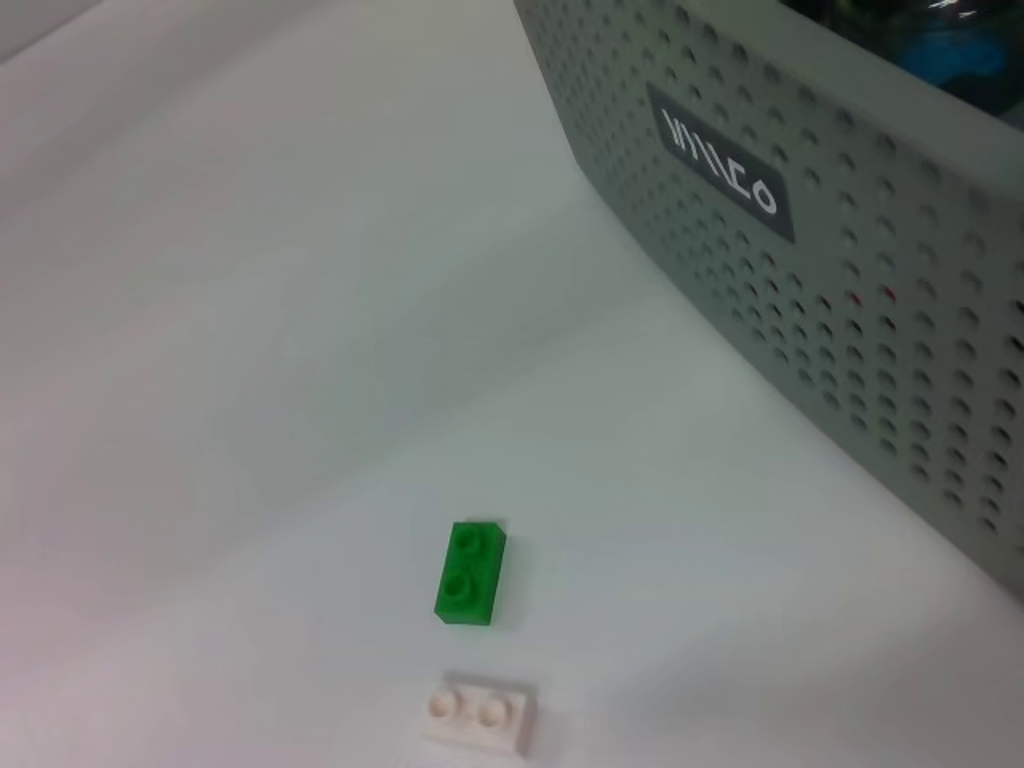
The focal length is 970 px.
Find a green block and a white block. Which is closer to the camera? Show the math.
Green block: pixel (471, 572), depth ≈ 30.3 cm
White block: pixel (477, 716), depth ≈ 27.5 cm
Compare the depths: 27.5 < 30.3
Closer to the camera: white block
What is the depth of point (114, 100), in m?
0.566
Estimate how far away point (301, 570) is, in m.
0.336
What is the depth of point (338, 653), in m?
0.313
